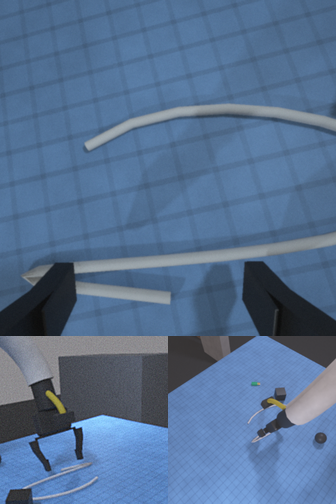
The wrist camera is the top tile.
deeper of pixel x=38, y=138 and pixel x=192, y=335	pixel x=38, y=138
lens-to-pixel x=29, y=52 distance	153 mm
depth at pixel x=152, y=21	154 mm
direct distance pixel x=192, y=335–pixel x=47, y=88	174 mm
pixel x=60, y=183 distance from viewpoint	136 mm
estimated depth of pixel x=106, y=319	122 mm
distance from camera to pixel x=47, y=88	148 mm
